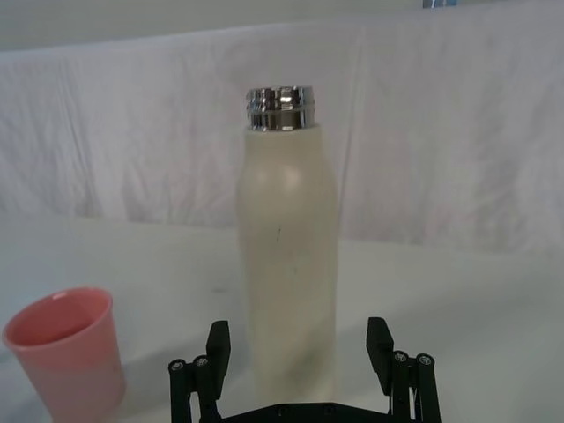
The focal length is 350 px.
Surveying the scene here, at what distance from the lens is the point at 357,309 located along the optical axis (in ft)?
1.193

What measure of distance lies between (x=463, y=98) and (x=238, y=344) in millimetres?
424

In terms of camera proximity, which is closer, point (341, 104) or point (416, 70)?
point (416, 70)

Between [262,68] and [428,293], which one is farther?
[262,68]

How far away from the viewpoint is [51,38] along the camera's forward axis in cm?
82.2

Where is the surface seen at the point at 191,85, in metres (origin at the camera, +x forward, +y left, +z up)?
(0.570, 0.154, 0.217)

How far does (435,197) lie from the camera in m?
0.523

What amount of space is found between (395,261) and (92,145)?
0.597 metres

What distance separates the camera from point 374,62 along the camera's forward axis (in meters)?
0.479

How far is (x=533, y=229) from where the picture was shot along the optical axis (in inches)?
19.88

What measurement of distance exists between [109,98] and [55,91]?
0.125 meters

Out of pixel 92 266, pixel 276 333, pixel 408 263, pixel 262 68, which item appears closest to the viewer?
pixel 276 333

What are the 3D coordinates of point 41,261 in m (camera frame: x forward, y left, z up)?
(0.507, 0.359, -0.065)

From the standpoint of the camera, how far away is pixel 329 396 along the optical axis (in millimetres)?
246

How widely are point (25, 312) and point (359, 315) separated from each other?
28.7 centimetres

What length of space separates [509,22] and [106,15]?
2.583 ft

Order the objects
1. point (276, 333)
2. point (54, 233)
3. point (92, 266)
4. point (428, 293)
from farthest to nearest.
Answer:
point (54, 233), point (92, 266), point (428, 293), point (276, 333)

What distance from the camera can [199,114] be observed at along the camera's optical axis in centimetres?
58.3

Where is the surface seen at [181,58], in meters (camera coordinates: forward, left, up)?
(0.560, 0.169, 0.258)

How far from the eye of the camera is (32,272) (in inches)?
18.80

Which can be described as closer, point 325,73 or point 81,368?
point 81,368

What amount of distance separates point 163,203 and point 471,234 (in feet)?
1.781

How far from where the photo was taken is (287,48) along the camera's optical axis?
0.506 meters
